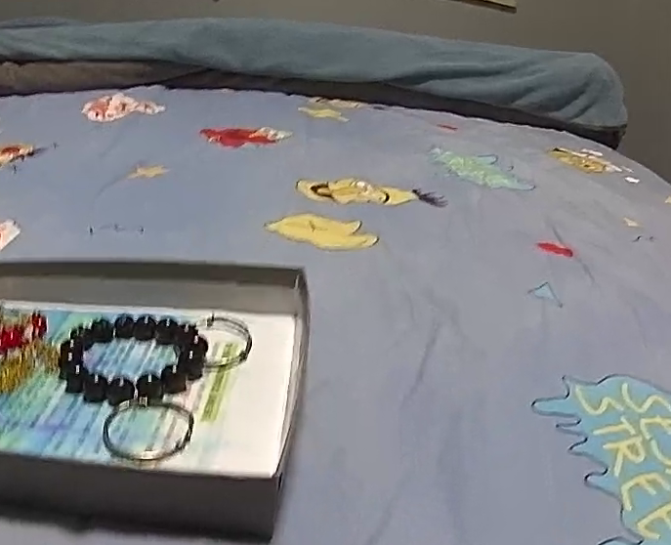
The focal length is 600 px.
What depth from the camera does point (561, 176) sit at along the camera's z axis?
0.857 m

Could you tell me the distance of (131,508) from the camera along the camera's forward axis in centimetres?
21.6

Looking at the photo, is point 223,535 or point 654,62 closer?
point 223,535

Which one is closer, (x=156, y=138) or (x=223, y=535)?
(x=223, y=535)

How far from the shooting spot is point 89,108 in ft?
3.179

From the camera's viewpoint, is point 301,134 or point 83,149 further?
point 301,134

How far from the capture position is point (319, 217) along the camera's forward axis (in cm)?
57.6

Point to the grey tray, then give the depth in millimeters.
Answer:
[49, 482], 210 millimeters

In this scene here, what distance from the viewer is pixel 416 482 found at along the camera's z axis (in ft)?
0.869

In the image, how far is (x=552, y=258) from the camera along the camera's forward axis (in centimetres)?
54.9

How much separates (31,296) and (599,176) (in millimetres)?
841

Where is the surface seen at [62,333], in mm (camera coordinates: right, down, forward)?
(-174, 35, 357)

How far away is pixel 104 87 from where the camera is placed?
1183 millimetres

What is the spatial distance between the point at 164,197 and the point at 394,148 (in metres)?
0.383

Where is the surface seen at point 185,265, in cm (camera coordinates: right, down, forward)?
(-9.6, -0.6, 38.2)

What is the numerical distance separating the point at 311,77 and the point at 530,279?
85.6 cm

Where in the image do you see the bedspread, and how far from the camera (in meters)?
(400, 452), 0.282 meters

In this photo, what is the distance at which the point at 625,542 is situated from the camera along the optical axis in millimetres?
247

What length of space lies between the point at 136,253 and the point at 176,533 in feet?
0.978
